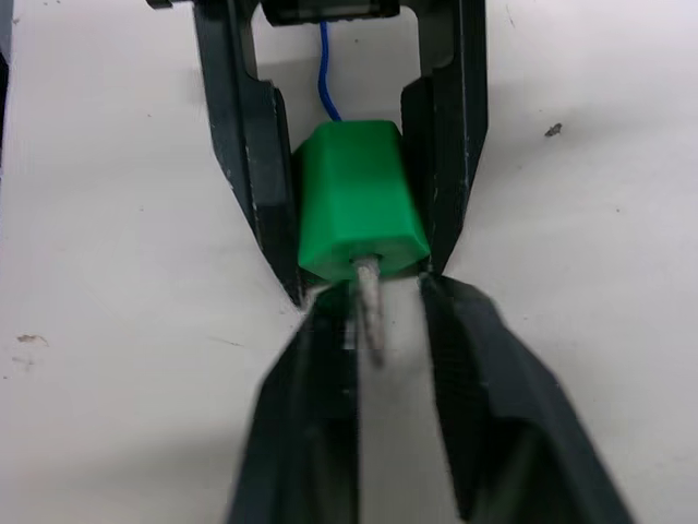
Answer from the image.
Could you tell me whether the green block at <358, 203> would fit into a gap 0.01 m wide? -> no
